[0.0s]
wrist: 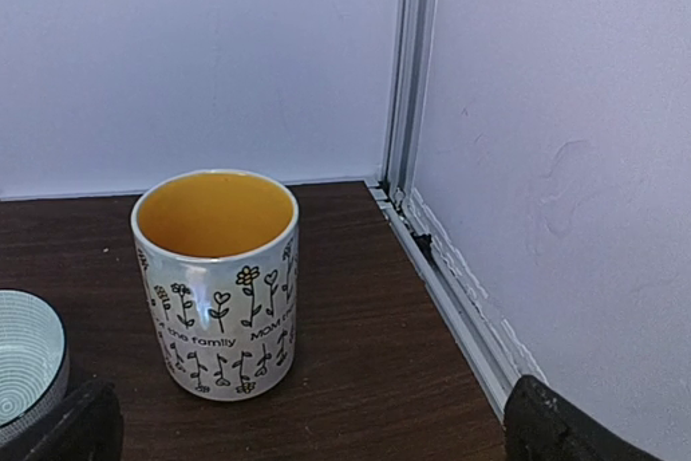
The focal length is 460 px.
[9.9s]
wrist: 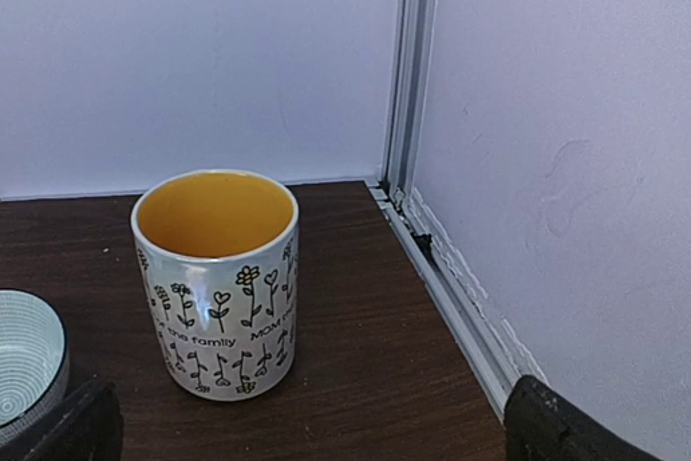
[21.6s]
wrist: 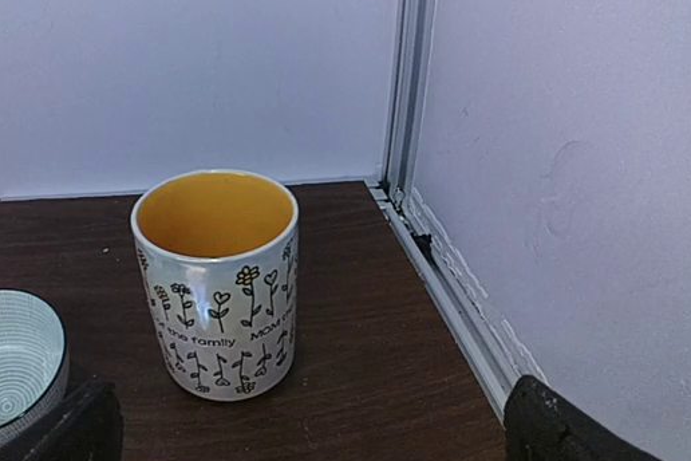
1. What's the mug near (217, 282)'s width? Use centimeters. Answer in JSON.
{"result_cm": 8.1}
